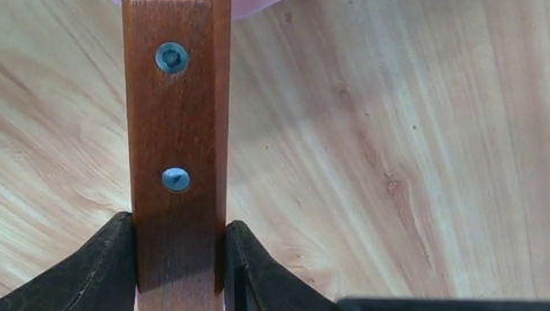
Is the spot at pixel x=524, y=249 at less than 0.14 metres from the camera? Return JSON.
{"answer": false}
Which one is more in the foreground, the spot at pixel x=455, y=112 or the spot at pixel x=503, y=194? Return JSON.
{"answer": "spot at pixel x=455, y=112"}
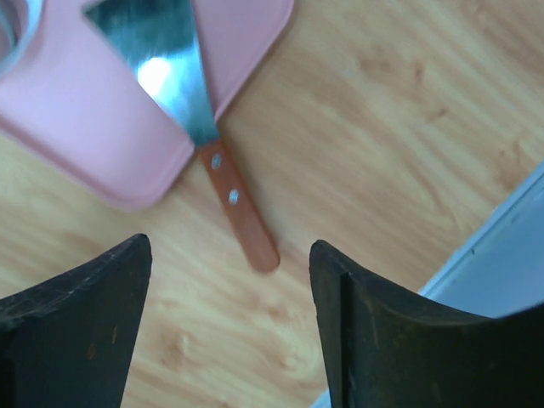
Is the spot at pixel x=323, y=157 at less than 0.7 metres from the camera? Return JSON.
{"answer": true}
